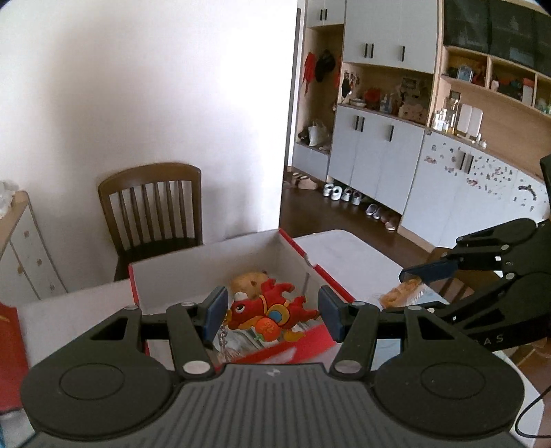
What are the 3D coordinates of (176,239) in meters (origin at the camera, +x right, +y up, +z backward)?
(-0.445, -0.043, -1.149)

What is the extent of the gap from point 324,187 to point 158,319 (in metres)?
2.724

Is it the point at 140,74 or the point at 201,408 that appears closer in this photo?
the point at 201,408

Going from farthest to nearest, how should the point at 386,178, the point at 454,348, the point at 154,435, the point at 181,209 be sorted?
the point at 386,178
the point at 181,209
the point at 454,348
the point at 154,435

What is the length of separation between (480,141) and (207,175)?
6.810 feet

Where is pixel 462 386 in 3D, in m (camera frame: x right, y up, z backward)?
(0.047, -0.038, -0.041)

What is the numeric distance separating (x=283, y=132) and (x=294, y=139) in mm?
1872

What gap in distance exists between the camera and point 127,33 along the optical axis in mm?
635

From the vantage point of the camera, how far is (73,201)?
84.2 centimetres

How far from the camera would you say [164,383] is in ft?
0.169

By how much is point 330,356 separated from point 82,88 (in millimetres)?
1119

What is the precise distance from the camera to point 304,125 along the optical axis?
2944 millimetres

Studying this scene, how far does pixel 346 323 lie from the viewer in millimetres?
95

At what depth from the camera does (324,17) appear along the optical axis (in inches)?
77.16

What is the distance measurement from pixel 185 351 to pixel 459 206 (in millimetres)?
2106

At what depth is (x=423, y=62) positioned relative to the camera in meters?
1.422

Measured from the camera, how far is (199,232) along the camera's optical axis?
3.827 feet

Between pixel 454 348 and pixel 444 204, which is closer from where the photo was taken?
pixel 454 348

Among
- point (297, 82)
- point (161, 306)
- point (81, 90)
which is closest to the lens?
point (161, 306)

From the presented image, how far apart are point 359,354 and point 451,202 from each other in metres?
2.088

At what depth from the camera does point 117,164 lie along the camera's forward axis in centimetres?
89.8

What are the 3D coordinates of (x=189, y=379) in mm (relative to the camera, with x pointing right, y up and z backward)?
(-21, -38, -56)

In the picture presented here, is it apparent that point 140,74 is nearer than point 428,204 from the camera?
Yes
